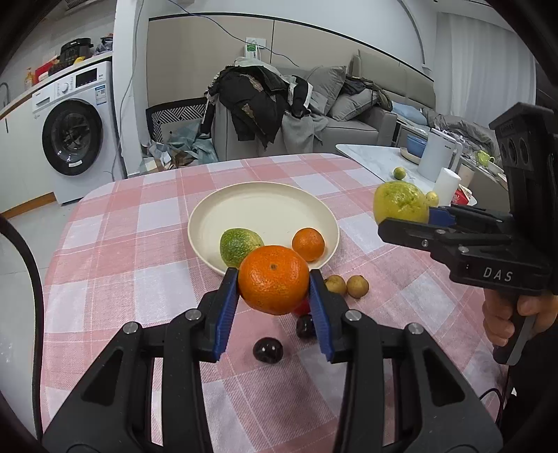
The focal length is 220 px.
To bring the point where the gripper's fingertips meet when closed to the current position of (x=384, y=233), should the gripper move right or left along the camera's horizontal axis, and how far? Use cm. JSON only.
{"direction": "right", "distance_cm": 7.9}

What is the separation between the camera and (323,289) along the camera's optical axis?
0.097 metres

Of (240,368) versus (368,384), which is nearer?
(368,384)

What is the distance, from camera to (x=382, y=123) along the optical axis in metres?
1.376

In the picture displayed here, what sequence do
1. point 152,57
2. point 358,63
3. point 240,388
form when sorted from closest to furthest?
1. point 240,388
2. point 152,57
3. point 358,63

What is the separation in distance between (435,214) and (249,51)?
5.794 ft

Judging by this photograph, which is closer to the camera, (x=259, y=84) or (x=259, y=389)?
(x=259, y=389)

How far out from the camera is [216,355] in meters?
0.062

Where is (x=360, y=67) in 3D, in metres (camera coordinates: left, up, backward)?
(-0.879, 1.513, -1.632)

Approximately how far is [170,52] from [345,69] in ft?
4.230

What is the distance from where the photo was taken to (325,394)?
134 mm

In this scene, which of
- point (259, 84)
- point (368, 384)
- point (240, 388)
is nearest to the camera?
point (368, 384)

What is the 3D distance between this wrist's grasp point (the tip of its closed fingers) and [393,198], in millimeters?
103

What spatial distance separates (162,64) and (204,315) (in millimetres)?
1787

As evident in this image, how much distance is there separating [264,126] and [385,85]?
1.894 metres

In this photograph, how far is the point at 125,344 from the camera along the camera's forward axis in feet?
0.169

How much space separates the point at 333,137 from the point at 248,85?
2.087 feet

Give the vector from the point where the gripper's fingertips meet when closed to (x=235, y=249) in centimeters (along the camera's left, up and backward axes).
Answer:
(3.6, 0.4, -7.8)

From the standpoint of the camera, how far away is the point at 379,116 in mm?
1381

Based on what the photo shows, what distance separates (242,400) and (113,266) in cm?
21.9

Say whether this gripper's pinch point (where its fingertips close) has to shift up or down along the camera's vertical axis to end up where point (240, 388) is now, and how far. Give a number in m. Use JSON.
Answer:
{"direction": "down", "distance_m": 0.109}

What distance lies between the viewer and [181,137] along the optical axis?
1.435 meters

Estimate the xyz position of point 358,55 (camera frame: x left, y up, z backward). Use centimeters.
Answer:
(-86.5, 164.7, -158.2)

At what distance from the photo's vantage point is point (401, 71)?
181.3cm

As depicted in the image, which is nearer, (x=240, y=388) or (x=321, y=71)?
(x=240, y=388)

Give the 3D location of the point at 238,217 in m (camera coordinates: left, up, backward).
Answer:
(0.049, 0.002, -0.305)

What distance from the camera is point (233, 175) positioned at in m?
0.416
